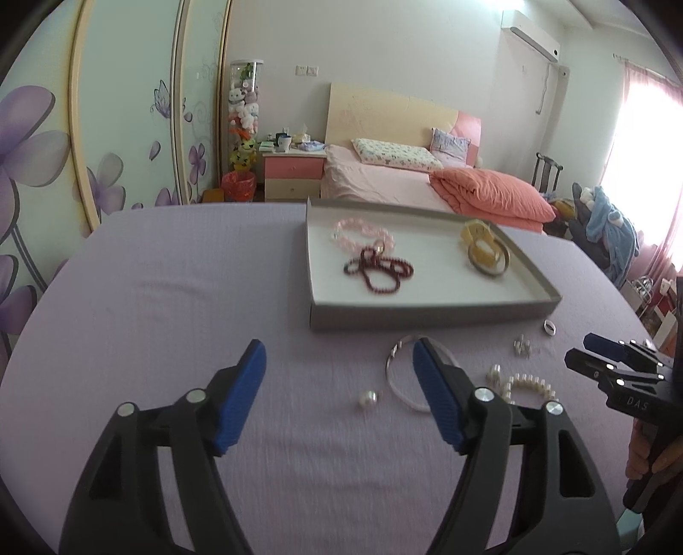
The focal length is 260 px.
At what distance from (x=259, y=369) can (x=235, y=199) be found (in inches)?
73.00

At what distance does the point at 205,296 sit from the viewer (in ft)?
0.769

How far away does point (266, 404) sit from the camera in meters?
0.166

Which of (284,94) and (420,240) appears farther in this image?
(284,94)

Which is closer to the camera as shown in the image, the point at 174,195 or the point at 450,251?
the point at 450,251

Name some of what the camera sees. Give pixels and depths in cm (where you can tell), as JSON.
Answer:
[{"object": "bed", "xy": [405, 179], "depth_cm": 157.6}, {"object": "round table", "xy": [170, 299], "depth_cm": 22.3}, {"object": "loose pearl", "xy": [367, 397], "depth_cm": 17.4}, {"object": "dark red bead string", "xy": [380, 270]}, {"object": "metal ring", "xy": [485, 252]}, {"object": "nightstand", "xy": [292, 172], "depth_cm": 181.2}]

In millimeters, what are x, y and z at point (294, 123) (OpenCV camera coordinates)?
(-377, -1271, 1858)

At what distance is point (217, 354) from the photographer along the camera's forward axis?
0.623ft

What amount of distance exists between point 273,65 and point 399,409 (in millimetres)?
2284

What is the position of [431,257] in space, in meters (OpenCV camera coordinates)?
(0.123, -0.029, 0.339)

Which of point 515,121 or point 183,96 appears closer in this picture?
point 183,96

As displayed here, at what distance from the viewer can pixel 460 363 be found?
21.3 cm

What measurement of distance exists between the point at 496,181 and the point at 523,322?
1280 mm

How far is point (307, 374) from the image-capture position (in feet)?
0.625

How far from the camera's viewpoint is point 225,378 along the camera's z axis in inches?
3.23

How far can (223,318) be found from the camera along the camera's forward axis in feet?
0.717

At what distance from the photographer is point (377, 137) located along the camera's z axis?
1973 mm

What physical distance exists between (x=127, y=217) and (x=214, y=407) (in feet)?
1.459
